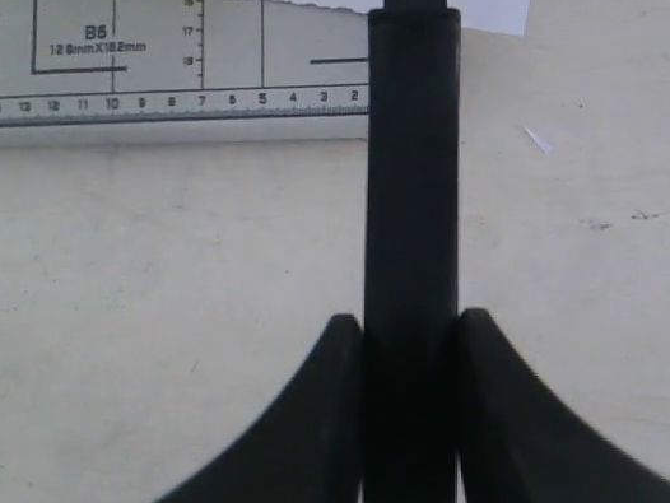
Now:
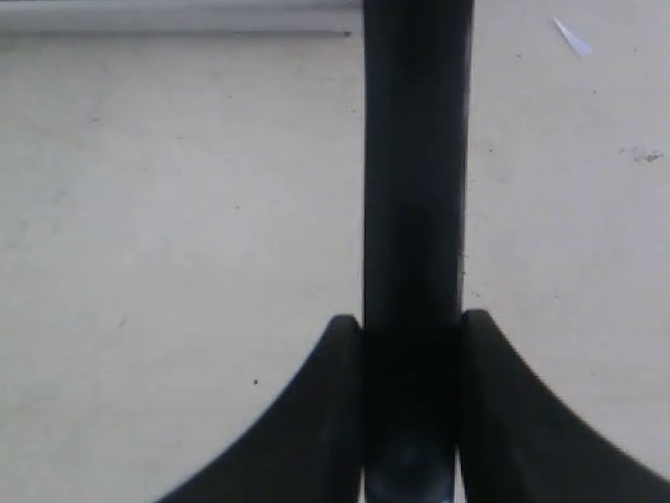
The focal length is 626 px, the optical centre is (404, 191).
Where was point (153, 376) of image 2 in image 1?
[216, 412]
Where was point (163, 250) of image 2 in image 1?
[228, 307]
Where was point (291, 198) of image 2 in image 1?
[329, 263]
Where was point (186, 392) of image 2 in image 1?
[243, 425]
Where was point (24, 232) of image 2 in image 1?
[120, 296]
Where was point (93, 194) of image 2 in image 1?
[176, 264]
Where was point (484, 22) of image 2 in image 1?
[473, 129]
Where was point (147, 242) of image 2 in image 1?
[216, 301]
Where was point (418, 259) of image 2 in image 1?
moved
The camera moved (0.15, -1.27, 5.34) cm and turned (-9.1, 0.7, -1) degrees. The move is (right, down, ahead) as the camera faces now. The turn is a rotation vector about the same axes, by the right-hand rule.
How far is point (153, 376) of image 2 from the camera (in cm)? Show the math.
Match in image 1: (216, 412)
Lens distortion: small
With the camera's turn undone = (216, 412) rotated by (9.1, -0.7, 1) degrees = (213, 303)
Shift in y = 303 - 376 = -73 px
Pixels from centre = 303 - 191 = 112 px
Depth = (focal length * move down - pixels from centre * move ahead) / shift = (626 * (-1.27) - 112 * 5.34) / (-73) = (-795.02 - 598.08) / (-73) = -1393.1 / (-73) = 19.1 cm
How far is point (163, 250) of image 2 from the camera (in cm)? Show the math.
Match in image 1: (228, 307)
Lens distortion: small
With the camera's turn undone = (228, 307) rotated by (9.1, -0.7, 1) degrees = (222, 203)
Shift in x = 222 - 163 = 59 px
Pixels from centre = 222 - 404 = -182 px
Depth = (focal length * move right - pixels from centre * move ahead) / shift = (626 * 0.15 - (-182) * 5.34) / 59 = (93.9 - (-971.88)) / 59 = 1065.78 / 59 = 18.1 cm
